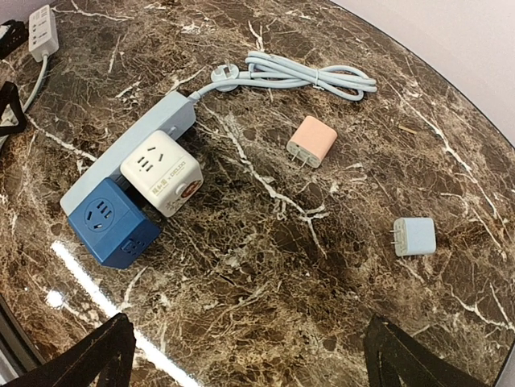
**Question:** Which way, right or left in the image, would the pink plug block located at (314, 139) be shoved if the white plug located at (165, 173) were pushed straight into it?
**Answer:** Right.

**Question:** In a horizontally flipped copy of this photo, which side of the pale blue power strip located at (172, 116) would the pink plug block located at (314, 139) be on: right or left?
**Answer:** Left.

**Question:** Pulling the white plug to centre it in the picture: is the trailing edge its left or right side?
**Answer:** Left.

